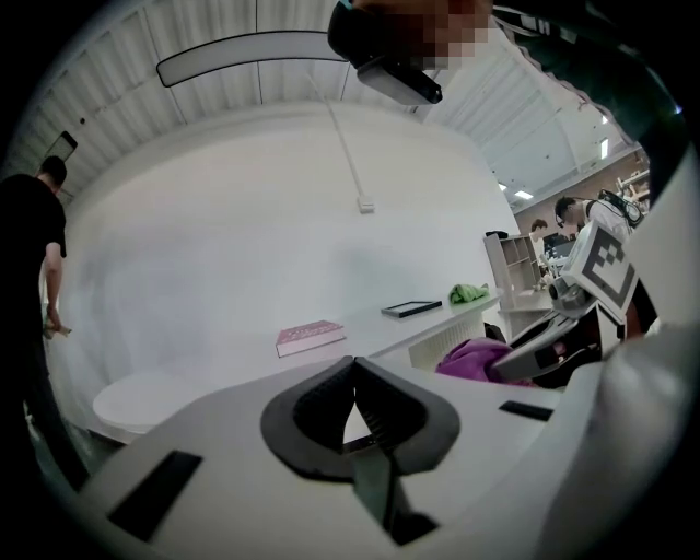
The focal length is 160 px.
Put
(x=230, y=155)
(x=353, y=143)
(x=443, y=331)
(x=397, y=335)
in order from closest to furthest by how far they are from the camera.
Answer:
(x=397, y=335) < (x=443, y=331) < (x=230, y=155) < (x=353, y=143)

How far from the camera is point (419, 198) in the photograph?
3.354 ft

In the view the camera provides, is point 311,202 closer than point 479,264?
Yes

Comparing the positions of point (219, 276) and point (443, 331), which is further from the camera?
point (219, 276)

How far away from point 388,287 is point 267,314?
60.9 cm

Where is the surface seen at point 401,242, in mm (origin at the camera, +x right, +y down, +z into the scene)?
(306, -202, 918)

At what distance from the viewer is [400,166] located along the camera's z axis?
1.05 m

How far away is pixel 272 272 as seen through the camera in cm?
73.7

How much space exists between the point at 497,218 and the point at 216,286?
88.72 inches

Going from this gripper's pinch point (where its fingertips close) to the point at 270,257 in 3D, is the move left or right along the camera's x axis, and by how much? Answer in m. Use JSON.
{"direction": "left", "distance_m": 0.384}

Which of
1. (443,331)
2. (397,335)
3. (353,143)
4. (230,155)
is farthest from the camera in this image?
(353,143)

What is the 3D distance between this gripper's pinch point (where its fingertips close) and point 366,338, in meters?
0.25

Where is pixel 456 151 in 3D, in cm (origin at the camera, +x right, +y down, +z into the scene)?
(115.0, -134.6, 132.3)

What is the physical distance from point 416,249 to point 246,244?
3.033 feet

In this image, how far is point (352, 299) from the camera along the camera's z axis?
2.605 feet

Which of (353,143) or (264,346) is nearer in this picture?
(264,346)

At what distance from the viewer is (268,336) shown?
676 millimetres

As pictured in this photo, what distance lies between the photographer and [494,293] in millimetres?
397

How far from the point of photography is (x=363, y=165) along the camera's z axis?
975mm

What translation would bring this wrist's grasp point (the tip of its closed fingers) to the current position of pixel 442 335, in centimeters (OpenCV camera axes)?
(26.4, 11.6, 31.9)

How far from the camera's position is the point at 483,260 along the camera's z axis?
1070 mm

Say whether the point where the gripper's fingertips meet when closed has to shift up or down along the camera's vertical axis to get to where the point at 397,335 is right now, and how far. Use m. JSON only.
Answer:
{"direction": "down", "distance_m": 0.065}

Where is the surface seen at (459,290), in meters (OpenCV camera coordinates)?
(0.314, 0.038, 0.416)

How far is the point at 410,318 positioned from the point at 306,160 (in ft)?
3.49

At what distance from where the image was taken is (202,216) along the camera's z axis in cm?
70.2

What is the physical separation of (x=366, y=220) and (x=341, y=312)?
1.705 feet

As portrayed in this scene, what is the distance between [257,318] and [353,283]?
1.585 ft
